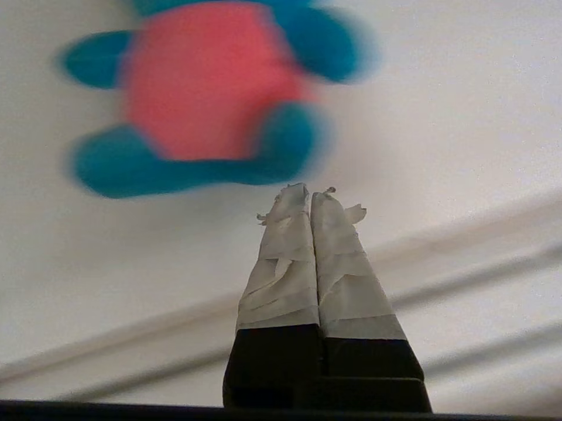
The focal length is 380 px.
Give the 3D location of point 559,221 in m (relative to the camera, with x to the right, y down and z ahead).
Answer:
(0.155, 0.006, 0.213)

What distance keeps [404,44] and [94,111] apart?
184 millimetres

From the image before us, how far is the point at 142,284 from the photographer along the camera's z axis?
8.66 inches

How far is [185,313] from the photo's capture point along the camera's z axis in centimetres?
21.9

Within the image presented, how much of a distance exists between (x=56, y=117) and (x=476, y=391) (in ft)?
0.946

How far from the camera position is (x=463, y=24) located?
0.218 meters

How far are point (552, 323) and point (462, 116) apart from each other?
125 mm

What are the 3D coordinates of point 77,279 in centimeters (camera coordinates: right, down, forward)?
(-12.2, 4.2, 22.1)

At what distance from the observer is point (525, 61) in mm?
214

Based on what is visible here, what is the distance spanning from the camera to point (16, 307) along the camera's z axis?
22.0 cm

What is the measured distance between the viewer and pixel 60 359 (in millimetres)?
223

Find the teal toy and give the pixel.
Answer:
(211,93)

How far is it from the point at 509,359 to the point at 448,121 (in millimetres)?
136

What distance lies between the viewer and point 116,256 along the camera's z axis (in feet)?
0.723

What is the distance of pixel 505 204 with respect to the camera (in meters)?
0.212
